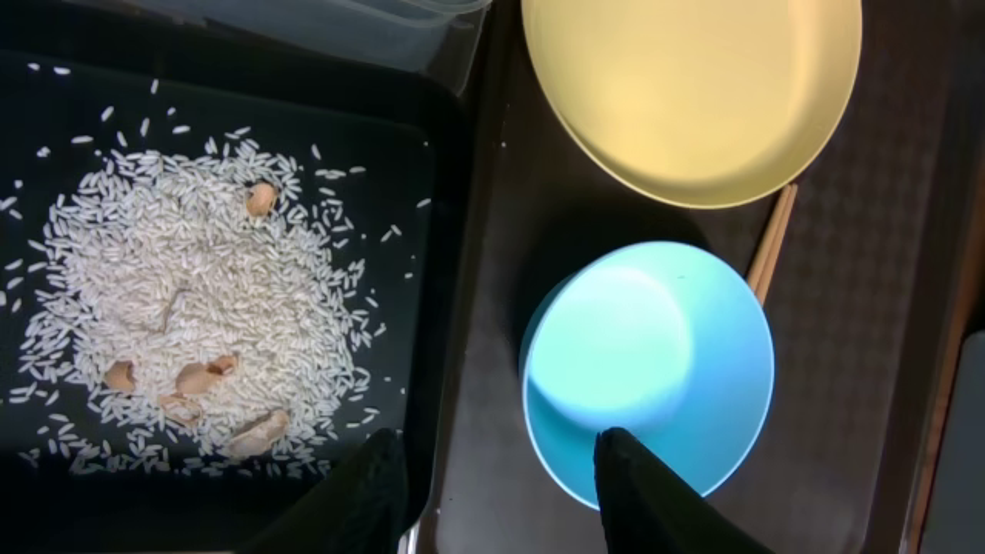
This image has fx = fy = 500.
Does the hand's line of travel pass the black tray at (380, 120) at a distance of 1 inch or less? no
